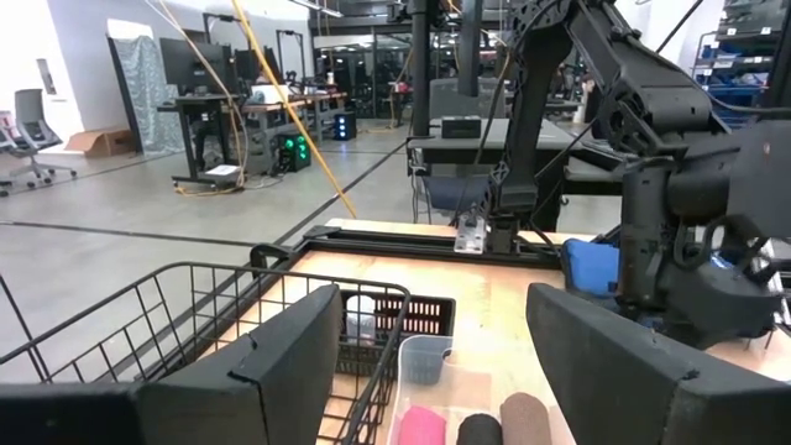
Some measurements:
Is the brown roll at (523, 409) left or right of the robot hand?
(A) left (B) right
B
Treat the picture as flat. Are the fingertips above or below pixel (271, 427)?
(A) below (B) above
B
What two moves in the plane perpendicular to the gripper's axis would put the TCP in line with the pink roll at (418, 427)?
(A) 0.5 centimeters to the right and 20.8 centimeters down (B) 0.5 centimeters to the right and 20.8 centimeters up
A
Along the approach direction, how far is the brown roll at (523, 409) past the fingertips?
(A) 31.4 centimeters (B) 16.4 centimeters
B
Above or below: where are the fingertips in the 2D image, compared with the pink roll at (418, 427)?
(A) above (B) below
A
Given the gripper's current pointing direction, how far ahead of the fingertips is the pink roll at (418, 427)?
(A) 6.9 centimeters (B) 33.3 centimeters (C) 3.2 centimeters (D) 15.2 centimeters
D
